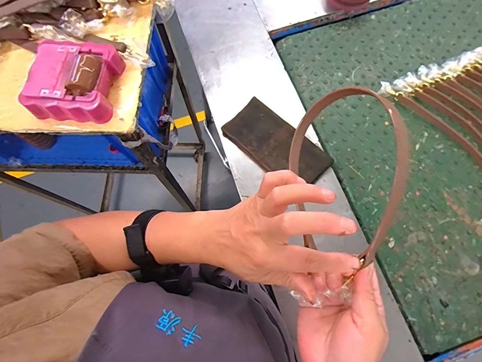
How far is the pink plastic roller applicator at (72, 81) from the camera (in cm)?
36.9
